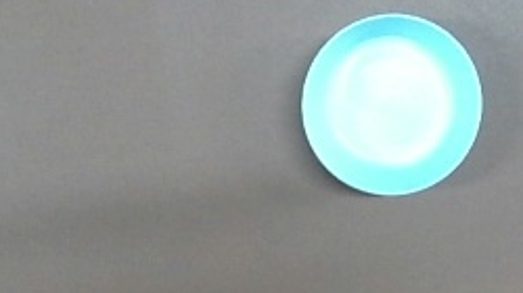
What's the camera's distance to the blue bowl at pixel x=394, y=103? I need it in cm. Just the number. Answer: 58.4
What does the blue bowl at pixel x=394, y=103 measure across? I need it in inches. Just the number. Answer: 5.0
